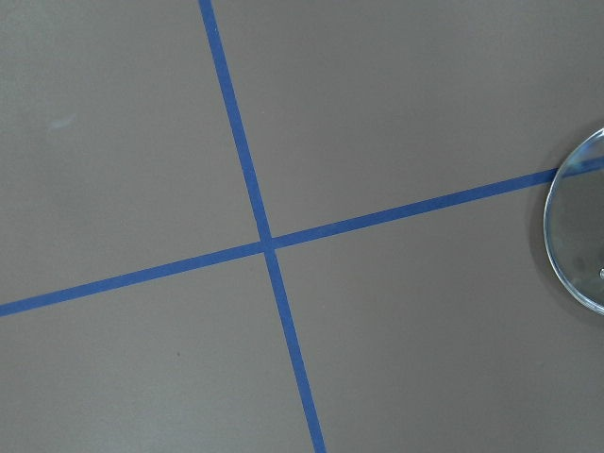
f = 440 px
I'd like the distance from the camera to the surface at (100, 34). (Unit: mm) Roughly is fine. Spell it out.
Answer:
three hundred sixty-three millimetres
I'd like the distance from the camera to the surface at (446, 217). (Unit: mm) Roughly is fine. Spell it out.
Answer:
three hundred seventy-four millimetres
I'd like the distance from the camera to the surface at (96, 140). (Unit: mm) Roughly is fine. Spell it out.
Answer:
three hundred seventy-one millimetres
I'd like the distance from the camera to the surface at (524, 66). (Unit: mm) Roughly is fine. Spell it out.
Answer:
three hundred sixty-three millimetres
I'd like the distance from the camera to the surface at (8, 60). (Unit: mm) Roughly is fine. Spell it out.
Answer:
three hundred sixty-six millimetres
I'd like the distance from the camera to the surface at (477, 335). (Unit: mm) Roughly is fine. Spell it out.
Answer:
three hundred eighty-three millimetres
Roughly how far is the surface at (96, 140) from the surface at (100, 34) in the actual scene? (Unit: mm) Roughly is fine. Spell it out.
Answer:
eighty-seven millimetres
